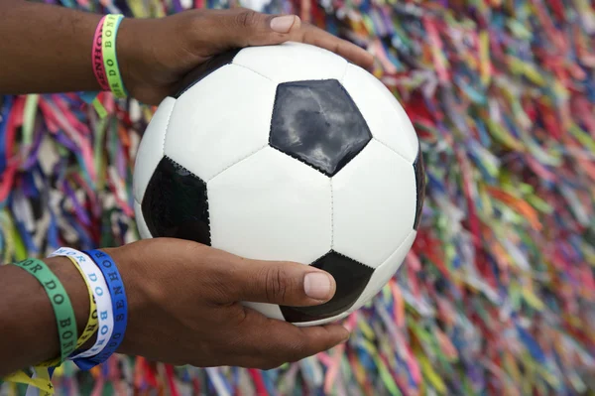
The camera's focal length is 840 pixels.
> If you measured from the camera, would the red wristband at pixel (99, 58) or the blue wristband at pixel (116, 309) be closer?
The blue wristband, I think.
> How far do you reckon the soccer ball at pixel (287, 170) is from point (434, 124)? Roughly is fine.
That's roughly 43 cm.
> Give me the range from the camera to the green wristband at pixel (57, 304). Roughly is fine.
The camera is 58 cm from the green wristband at pixel (57, 304).
> Which sits closer to the camera, point (434, 124) or the wristband at pixel (99, 301), in this frame?
Looks like the wristband at pixel (99, 301).
> Report the depth difference of point (28, 133) with respect to the yellow wristband at pixel (92, 310). Roughly is fine.
Close to 22 cm.
> is the soccer ball at pixel (287, 170) nearer to camera compared to point (38, 50)
Return a boolean.
True
> What's the camera's distance to point (87, 147)? Roughly is fine.
It's roughly 84 cm from the lens.
